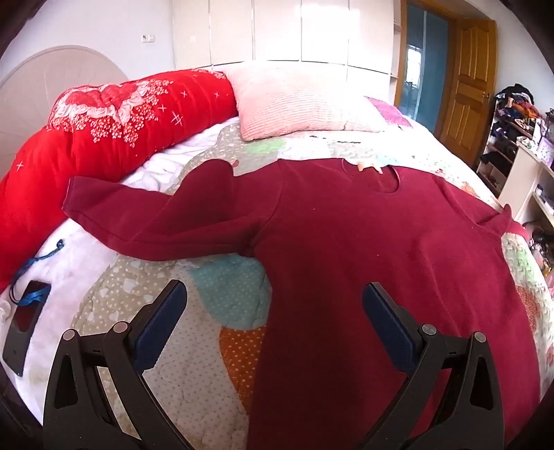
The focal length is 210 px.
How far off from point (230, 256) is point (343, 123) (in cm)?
45.2

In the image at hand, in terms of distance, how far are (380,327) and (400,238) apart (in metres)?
0.158

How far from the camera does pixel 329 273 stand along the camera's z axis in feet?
0.581

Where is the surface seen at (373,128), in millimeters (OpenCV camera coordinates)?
(272, -270, 491)

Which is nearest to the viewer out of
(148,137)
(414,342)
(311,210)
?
(414,342)

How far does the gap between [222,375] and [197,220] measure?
0.488ft

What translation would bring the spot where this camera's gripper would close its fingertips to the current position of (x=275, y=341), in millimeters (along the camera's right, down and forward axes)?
(1, 47, 8)

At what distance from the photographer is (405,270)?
0.586 feet

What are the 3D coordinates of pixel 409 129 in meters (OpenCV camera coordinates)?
(0.475, -0.343, 0.579)

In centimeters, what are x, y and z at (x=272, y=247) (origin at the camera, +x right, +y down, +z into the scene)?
(-0.1, 1.8, 19.4)

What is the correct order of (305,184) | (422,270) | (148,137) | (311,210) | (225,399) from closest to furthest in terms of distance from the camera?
(225,399), (422,270), (311,210), (305,184), (148,137)

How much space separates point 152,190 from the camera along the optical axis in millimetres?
306

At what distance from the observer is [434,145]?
0.497m

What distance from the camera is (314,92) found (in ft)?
1.367

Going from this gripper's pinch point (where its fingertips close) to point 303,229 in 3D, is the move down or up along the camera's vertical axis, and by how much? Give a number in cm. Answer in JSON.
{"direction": "up", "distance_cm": 3.3}

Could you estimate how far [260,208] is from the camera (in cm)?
24.7

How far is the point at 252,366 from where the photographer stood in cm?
13.1

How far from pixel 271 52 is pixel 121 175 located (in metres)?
1.824

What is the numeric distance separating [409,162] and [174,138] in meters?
0.528

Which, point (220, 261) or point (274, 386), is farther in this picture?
point (220, 261)

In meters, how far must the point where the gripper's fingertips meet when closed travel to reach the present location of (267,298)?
0.055

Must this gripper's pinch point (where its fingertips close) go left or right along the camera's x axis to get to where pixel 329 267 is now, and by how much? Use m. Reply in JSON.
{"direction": "right", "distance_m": 0.049}

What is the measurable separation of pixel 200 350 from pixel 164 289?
7.9 centimetres

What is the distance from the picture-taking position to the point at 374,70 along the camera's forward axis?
1.385 metres

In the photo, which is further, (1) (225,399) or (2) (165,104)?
(2) (165,104)

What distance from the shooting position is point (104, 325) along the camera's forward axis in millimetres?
137

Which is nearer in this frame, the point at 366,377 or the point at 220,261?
the point at 366,377
